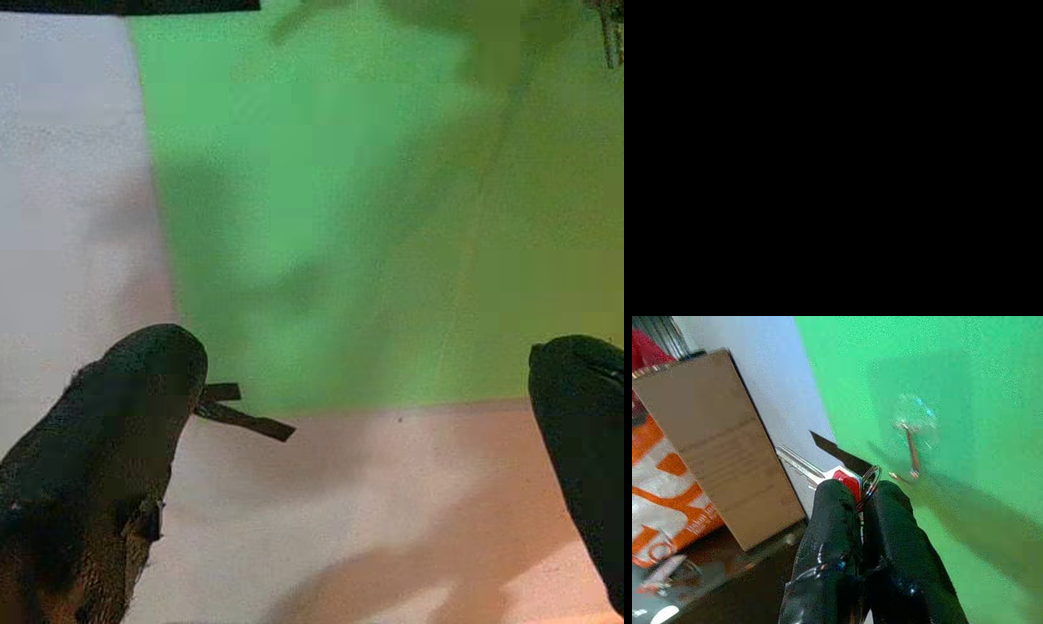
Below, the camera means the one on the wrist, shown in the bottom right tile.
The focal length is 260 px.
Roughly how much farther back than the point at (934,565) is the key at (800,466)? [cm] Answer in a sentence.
It's 7.2 centimeters deeper.
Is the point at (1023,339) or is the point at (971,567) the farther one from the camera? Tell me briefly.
Probably the point at (971,567).
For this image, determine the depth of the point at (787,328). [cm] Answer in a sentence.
It's about 18.1 centimeters away.
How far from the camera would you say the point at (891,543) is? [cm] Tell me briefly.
Around 6.4 centimeters.
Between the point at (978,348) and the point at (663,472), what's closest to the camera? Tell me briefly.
The point at (978,348).
